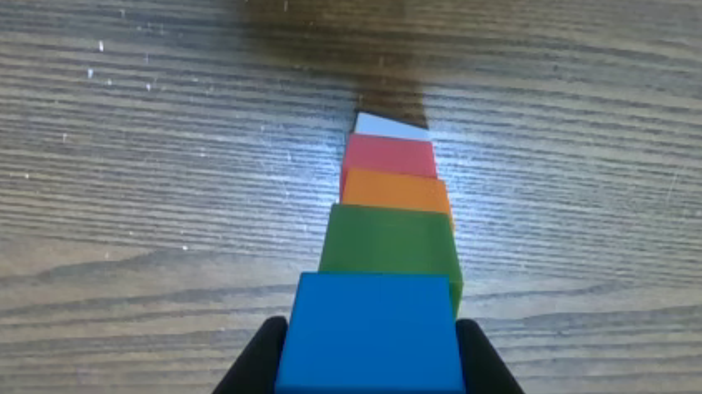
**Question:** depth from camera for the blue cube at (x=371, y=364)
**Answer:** The camera is separated from the blue cube at (x=371, y=364) by 79 mm.

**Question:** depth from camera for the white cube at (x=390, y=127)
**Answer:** The camera is separated from the white cube at (x=390, y=127) by 187 mm.

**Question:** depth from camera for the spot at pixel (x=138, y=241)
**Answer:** The camera is separated from the spot at pixel (x=138, y=241) by 217 mm.

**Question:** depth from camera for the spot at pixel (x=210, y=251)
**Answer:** The camera is separated from the spot at pixel (x=210, y=251) by 217 mm.

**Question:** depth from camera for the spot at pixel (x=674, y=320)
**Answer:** The camera is separated from the spot at pixel (x=674, y=320) by 217 mm.

